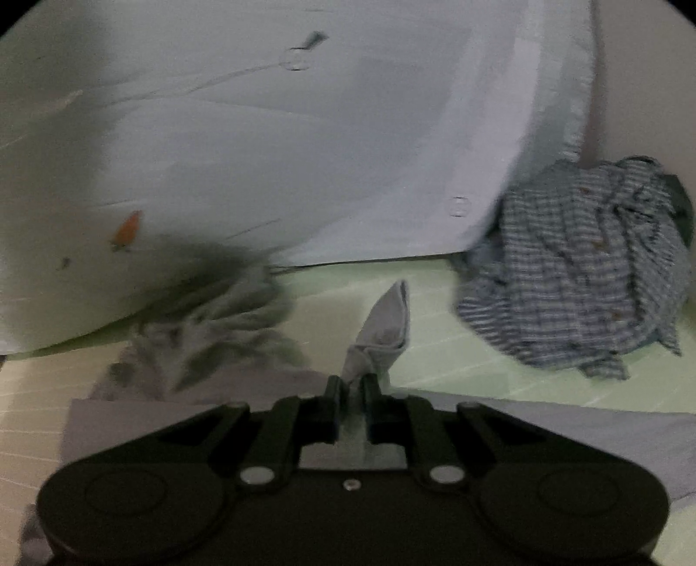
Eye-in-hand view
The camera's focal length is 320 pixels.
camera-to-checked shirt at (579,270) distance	29.0 cm
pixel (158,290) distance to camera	39.7 cm
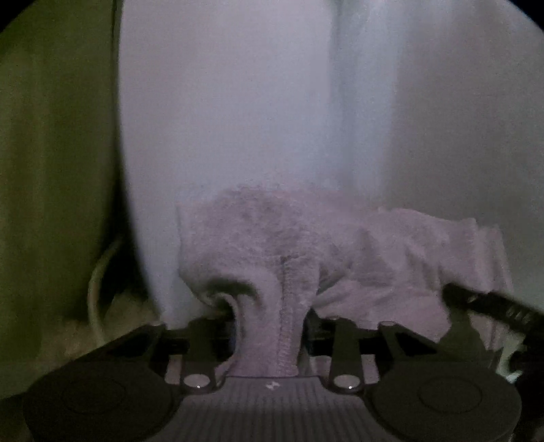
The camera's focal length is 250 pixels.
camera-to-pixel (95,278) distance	18.6 cm
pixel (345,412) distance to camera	4.8 cm
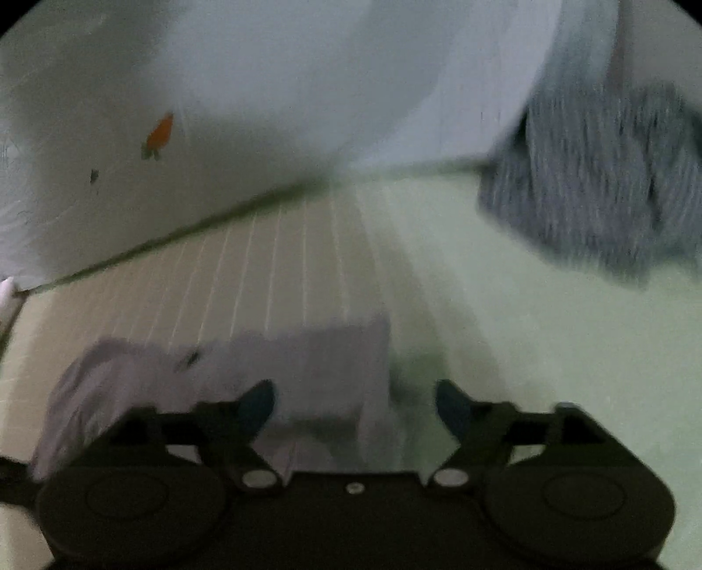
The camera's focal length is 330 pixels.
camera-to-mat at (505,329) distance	26.0 cm
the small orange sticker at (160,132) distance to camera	30.3 cm
